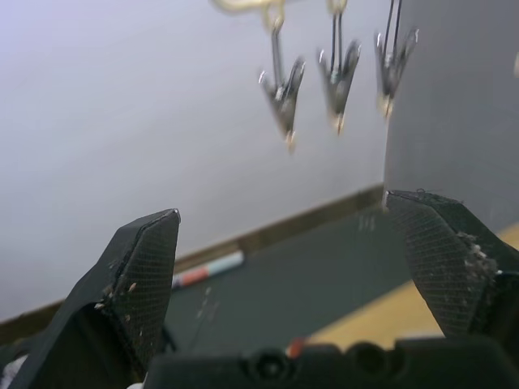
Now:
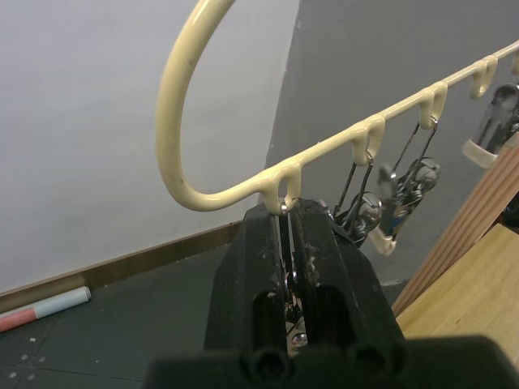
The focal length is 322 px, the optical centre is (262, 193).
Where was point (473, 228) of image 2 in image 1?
out of view
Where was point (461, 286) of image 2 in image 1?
out of view
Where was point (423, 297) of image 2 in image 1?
out of view
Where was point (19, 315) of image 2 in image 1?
[198, 272]
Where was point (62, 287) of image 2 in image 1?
[223, 251]
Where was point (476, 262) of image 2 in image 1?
out of view
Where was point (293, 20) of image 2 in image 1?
out of view
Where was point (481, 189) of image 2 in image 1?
out of view
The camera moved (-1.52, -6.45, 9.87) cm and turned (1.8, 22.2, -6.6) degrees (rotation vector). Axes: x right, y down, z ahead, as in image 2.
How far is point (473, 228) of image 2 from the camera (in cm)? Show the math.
Match in image 1: out of view, so can't triangulate
Depth ≈ 49.1 cm
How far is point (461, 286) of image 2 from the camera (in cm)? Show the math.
Match in image 1: out of view, so can't triangulate
Depth ≈ 39.5 cm
